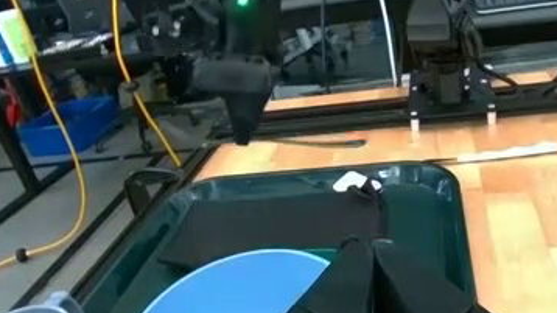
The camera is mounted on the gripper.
Tell me how much more distant the surface at [207, 254] is than the surface at [414, 312]. Use inches. Roughly is fine. Return JSON.
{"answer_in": 18}
From this vantage point, how far off is the surface at [504, 262]? Use inches. Roughly is fine. Return JSON.
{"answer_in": 17}
What depth does the camera see the surface at [514, 11] at? Use inches. Roughly is fine. Return JSON.
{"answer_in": 36}
Verify: the surface at [189, 293] has smaller depth from the camera than the surface at [31, 134]. Return JSON.
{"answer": true}
From the camera, how far is the surface at [537, 83]? Use inches. Roughly is fine. Return JSON.
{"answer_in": 28}
What's the spatial distance between the surface at [414, 312] and the surface at [189, 293]? Use inches. Roughly is fine. Return JSON.
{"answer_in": 12}
